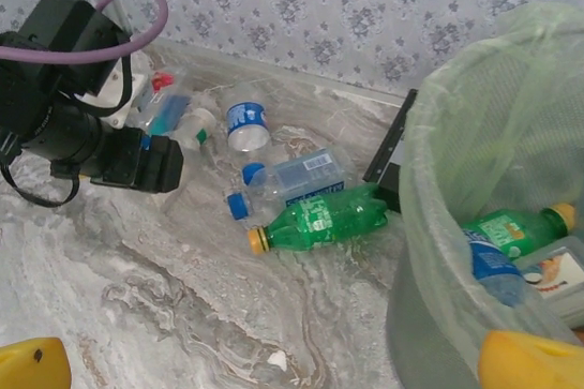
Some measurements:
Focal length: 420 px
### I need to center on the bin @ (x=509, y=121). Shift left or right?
right

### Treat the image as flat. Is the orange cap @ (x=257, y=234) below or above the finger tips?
above

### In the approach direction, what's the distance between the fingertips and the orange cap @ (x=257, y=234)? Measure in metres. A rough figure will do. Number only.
0.35

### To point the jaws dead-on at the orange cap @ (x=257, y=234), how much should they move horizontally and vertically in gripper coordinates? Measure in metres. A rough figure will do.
left 0.01, down 0.17

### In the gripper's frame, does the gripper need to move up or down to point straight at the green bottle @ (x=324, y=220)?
down

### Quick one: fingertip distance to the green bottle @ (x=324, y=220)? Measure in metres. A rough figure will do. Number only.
0.38

